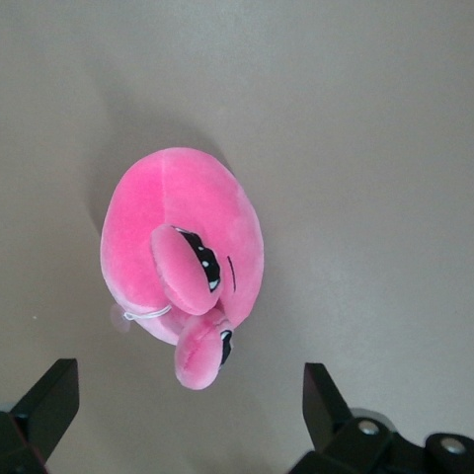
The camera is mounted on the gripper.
The physical width of the pink toy at column 183, row 241 comes out to 6.0 in.
